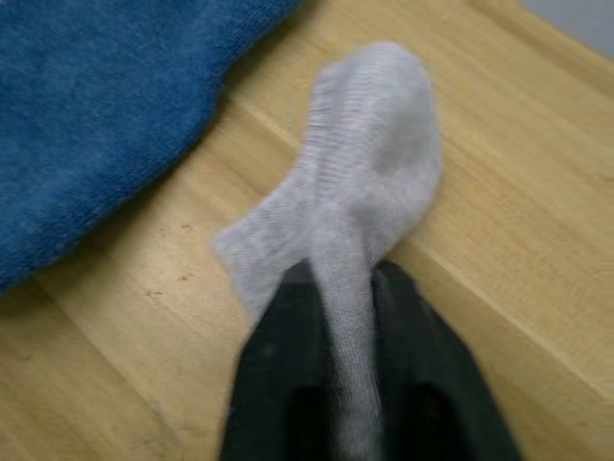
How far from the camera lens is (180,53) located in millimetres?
128

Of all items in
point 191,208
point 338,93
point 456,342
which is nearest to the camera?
point 456,342

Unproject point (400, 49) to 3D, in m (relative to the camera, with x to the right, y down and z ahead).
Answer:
(0.025, -0.048, 0.100)

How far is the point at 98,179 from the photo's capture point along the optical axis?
0.346 ft

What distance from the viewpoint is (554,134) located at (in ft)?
0.435

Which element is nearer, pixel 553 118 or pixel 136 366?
pixel 136 366

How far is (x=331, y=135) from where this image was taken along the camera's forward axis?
0.096m

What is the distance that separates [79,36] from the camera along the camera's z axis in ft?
0.414

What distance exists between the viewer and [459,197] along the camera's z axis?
124 mm

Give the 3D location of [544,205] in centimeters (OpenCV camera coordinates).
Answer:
(7.9, -0.8, 12.3)

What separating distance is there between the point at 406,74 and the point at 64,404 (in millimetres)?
126

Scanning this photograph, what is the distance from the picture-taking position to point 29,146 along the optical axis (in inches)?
4.36

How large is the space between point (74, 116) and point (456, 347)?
0.124 meters

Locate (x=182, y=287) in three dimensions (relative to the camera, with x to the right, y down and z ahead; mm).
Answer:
(-36, 17, 110)

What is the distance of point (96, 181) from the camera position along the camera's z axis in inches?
4.13

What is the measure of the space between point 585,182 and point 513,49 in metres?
0.059

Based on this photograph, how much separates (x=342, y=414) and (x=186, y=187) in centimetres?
8.2

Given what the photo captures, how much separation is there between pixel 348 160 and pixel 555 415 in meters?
0.091

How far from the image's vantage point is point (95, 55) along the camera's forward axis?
12.5 centimetres

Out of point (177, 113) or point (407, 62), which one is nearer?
point (407, 62)

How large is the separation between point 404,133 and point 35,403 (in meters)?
0.122

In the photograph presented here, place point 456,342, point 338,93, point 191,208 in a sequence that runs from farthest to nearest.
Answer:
1. point 191,208
2. point 338,93
3. point 456,342
